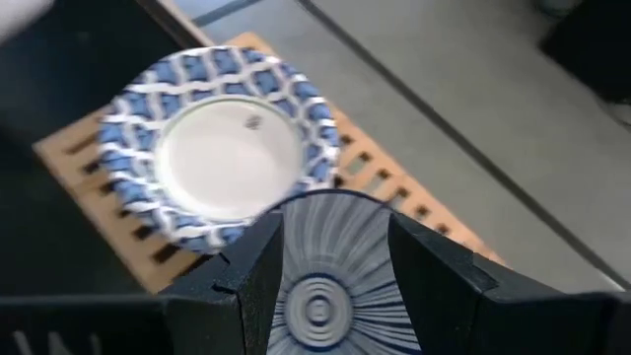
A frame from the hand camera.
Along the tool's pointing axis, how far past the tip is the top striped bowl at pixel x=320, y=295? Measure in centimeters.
5.5 cm
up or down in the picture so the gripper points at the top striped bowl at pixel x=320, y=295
down
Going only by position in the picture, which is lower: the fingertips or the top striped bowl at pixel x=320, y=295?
the top striped bowl at pixel x=320, y=295
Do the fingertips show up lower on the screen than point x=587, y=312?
no
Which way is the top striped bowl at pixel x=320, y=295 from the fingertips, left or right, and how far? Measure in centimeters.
0.7 cm left
